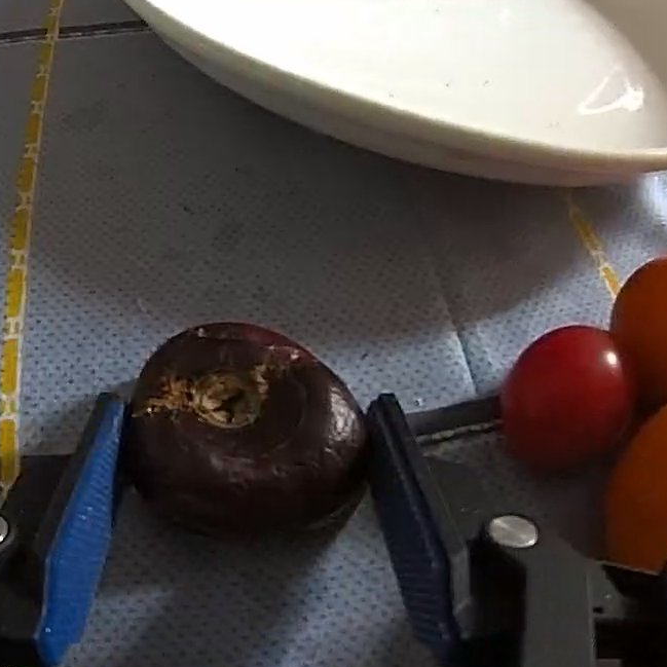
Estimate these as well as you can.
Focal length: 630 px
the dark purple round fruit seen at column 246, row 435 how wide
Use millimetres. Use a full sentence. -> Edge to edge, the dark purple round fruit seen at column 246, row 435 spans 44 mm.
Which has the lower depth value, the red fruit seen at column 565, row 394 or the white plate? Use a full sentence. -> Between the red fruit seen at column 565, row 394 and the white plate, the one that comes first in depth is the red fruit.
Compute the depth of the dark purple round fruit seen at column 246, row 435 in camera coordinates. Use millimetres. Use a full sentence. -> The distance from the camera to the dark purple round fruit seen at column 246, row 435 is 109 mm.
